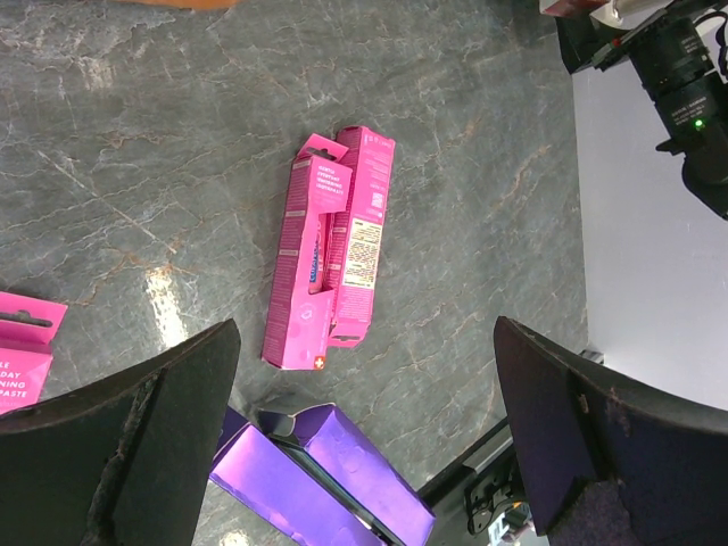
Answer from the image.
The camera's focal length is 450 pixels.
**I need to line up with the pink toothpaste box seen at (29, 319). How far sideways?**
left by 185 millimetres

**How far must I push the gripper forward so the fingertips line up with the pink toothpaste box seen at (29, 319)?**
54 millimetres

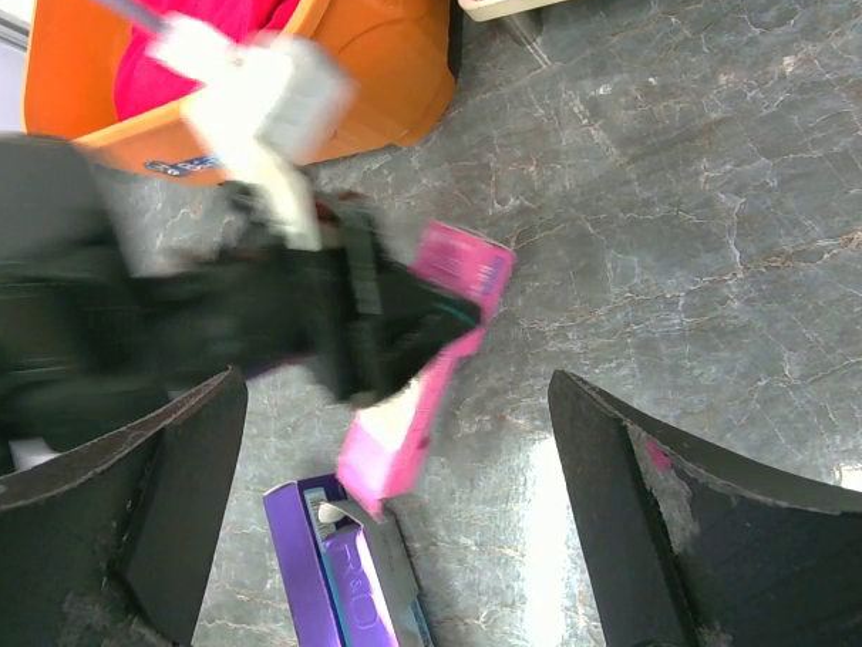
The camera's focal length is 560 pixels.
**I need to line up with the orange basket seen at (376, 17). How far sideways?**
left by 13 millimetres

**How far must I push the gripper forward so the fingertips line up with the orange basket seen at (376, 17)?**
267 millimetres

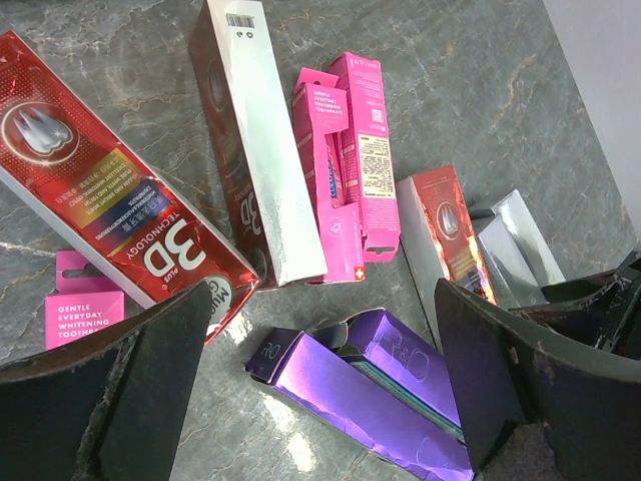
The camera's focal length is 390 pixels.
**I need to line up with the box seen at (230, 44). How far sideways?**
left by 60 millimetres

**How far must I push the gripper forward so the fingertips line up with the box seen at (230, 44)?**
178 millimetres

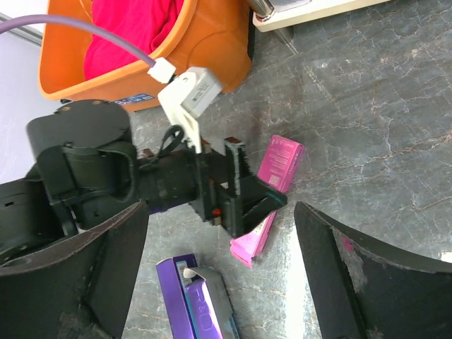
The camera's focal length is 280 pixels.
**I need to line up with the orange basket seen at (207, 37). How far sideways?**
left by 17 millimetres

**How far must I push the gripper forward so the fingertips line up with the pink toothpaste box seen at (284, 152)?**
163 millimetres

